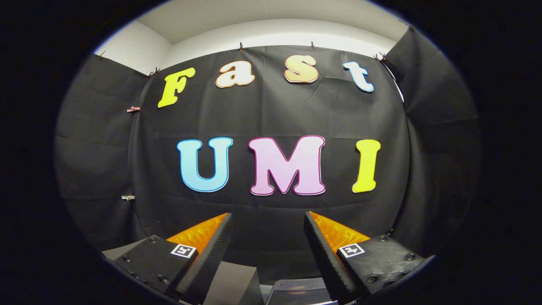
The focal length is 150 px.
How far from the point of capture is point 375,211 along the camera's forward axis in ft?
2.225

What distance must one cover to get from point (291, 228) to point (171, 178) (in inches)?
30.87

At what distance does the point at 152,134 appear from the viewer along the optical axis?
80.0cm

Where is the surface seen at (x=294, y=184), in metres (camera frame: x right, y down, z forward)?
(0.118, 0.182, 0.708)

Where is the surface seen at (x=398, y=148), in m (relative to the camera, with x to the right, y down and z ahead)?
(0.811, -0.039, 0.685)

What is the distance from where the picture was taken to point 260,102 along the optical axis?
29.22 inches

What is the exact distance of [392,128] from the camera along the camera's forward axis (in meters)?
0.696

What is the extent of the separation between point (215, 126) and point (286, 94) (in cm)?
43.0

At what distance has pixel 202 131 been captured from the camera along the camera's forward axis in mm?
760

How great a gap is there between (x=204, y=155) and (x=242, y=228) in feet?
1.658

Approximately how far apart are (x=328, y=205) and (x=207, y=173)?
2.218 feet

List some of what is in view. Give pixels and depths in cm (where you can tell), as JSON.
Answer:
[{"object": "grey block", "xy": [233, 281]}, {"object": "cloth wall", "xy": [271, 114], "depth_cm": 73.5}]

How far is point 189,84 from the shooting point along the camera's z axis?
0.804m

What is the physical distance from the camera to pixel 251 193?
71.9 centimetres

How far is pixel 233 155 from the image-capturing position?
73.6 centimetres
